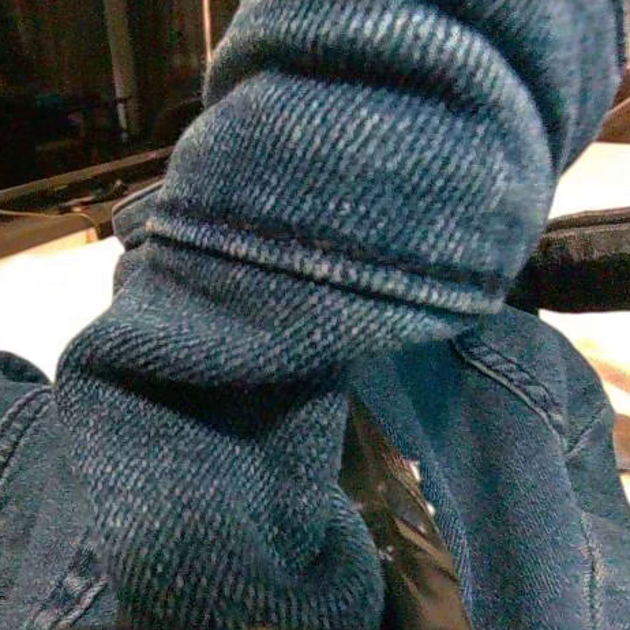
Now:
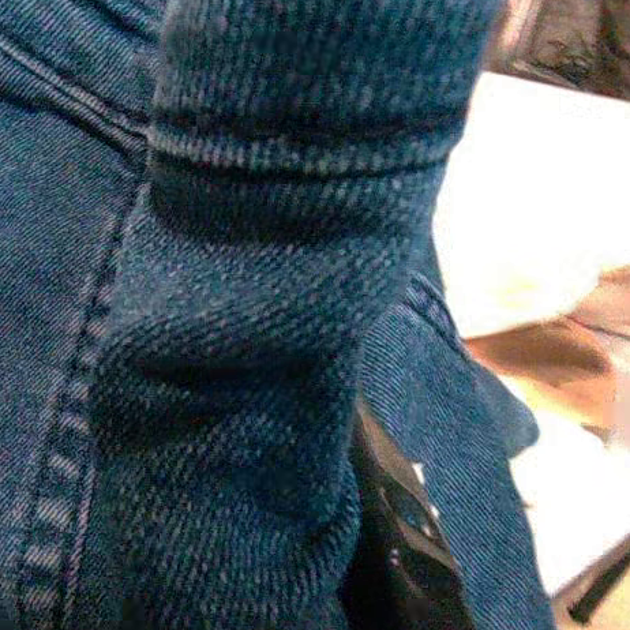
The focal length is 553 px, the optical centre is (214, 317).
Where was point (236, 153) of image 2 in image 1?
moved
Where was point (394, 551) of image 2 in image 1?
on the gripper
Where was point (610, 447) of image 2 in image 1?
out of view
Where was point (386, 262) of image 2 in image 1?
moved
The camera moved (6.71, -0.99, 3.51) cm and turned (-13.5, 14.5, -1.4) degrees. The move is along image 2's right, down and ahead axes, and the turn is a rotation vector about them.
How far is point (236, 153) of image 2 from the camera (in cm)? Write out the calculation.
Match in image 1: it moved, so can't triangulate
Estimated depth ≈ 5.4 cm
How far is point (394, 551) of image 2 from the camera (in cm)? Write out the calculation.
Match in image 1: it moves with the camera, so can't triangulate
Estimated depth ≈ 5.8 cm
